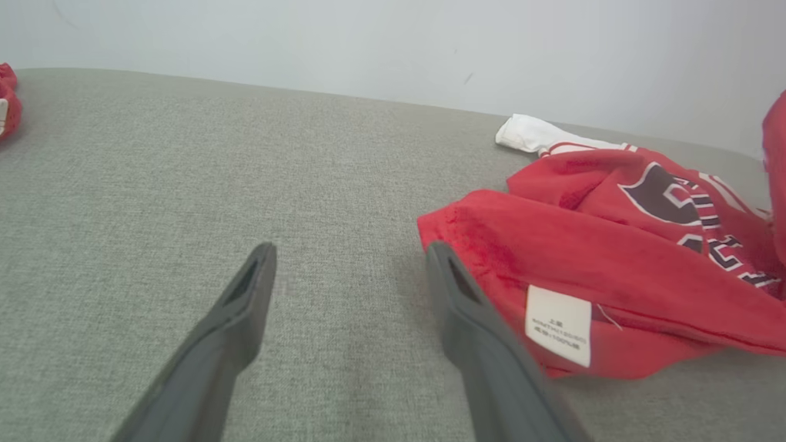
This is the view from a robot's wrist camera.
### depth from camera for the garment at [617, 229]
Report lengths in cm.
Estimated at 16.6 centimeters.

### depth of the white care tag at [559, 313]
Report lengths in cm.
The camera is 15.4 centimeters from the white care tag at [559, 313].

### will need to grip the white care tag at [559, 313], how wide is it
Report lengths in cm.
Just about 2.7 centimeters.

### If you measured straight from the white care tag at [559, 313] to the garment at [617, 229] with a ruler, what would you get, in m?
I'd say 0.051 meters.

